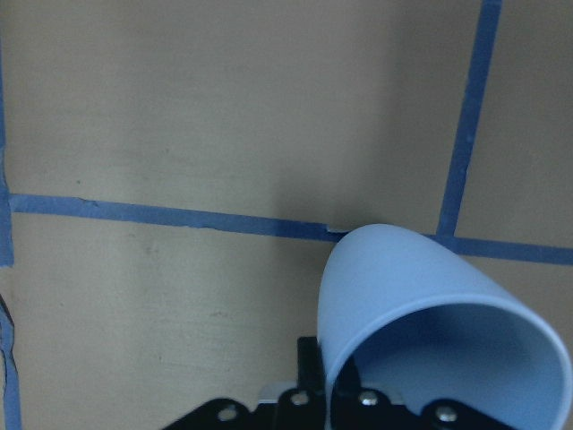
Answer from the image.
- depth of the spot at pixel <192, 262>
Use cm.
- 23.1 cm.
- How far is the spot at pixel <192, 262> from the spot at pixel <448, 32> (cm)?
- 17.7 cm.
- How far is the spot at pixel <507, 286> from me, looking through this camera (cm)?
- 23.4 cm.
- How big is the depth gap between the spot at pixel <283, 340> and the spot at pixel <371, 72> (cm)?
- 3.5 cm.
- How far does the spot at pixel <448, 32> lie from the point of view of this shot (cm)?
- 20.2 cm.
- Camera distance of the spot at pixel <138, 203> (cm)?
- 22.3 cm.
